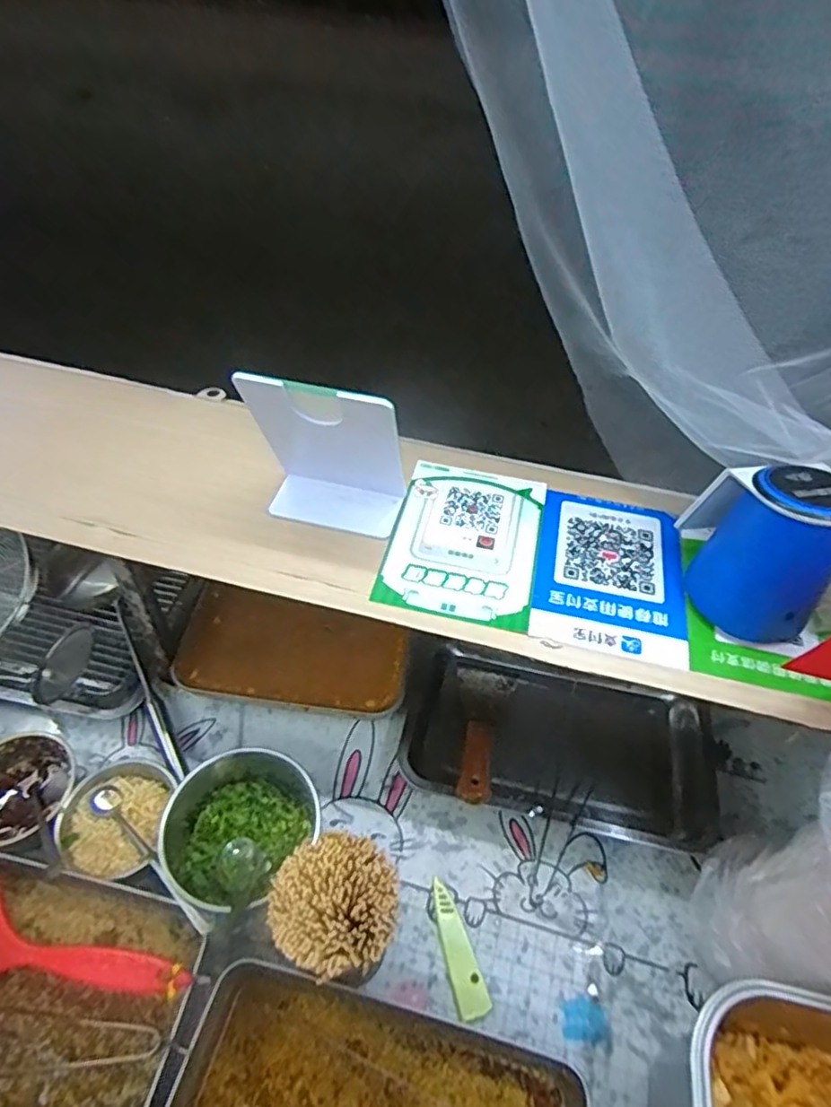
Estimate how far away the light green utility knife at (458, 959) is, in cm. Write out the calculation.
Edge pixels: (435, 877), (478, 1020)
Physical size parallel to the image plane ≈ 13.3 cm
Apparent size = √((478 - 435)² + (1020 - 877)²) = 149 px
Focal length ≈ 620 px
Distance from the camera = focal length · physical size / apparent size = 620 · 13.3 / 149 = 55.3 cm
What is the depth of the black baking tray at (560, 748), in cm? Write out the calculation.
Edge pixels: (405, 715), (718, 788)
Physical size parallel to the image plane ≈ 34.4 cm
Apparent size = √((718 - 405)² + (788 - 715)²) = 321 px
Distance from the camera = focal length · physical size / apparent size = 620 · 34.4 / 321 = 66.4 cm
